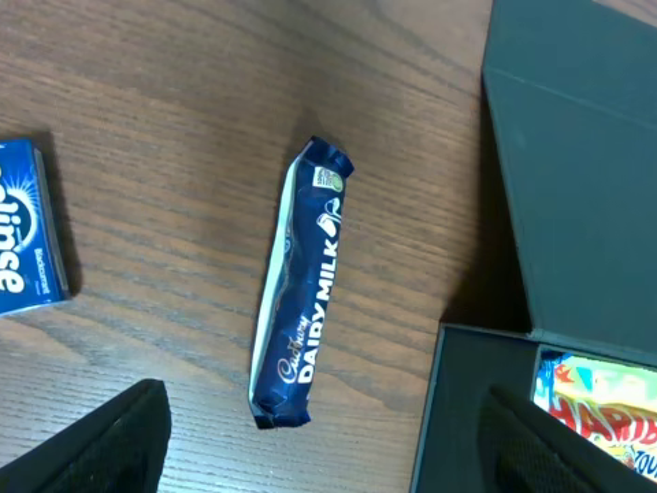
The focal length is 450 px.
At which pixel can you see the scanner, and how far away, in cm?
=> No scanner in view, so I can't say.
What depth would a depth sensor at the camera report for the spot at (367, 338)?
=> 25.6 cm
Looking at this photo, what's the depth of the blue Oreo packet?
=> This photo doesn't show any blue Oreo packet.
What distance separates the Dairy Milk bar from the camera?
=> 22.3 cm
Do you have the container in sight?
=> yes
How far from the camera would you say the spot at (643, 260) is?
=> 23.8 cm
